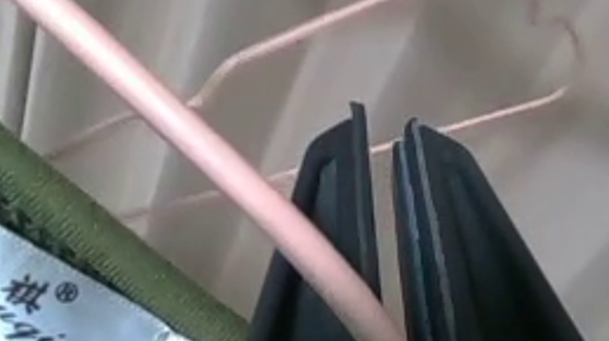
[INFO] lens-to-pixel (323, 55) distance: 0.68 m.
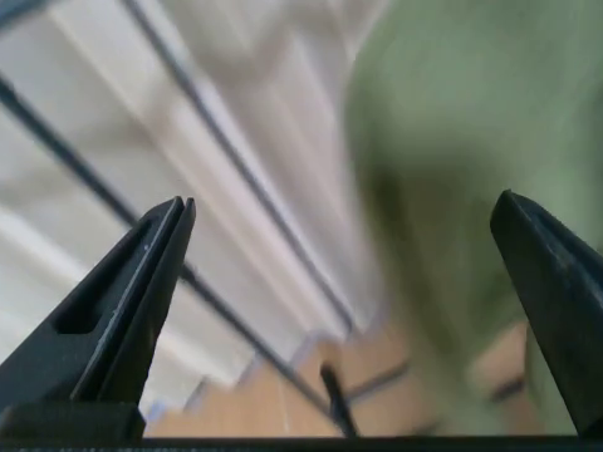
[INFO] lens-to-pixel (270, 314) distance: 1.12 m.
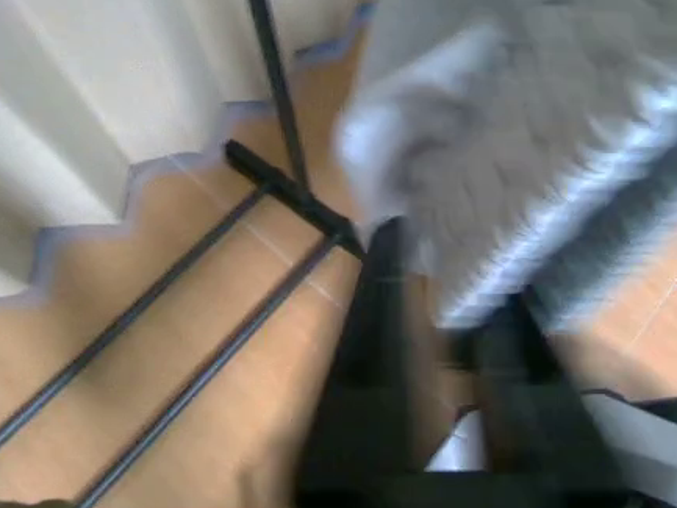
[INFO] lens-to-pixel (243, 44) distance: 0.85 m.
